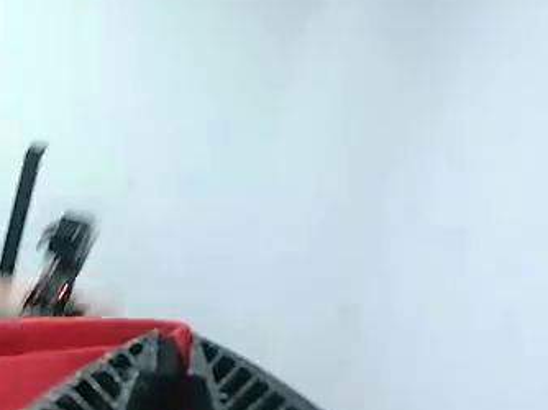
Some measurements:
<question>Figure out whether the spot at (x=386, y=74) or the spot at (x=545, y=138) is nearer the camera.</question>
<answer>Closer: the spot at (x=545, y=138)</answer>
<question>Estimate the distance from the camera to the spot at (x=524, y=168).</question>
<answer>The depth is 3.7 feet.</answer>
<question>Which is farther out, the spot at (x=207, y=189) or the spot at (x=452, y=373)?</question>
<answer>The spot at (x=207, y=189), by depth.</answer>
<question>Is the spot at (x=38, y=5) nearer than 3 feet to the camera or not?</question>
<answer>no</answer>
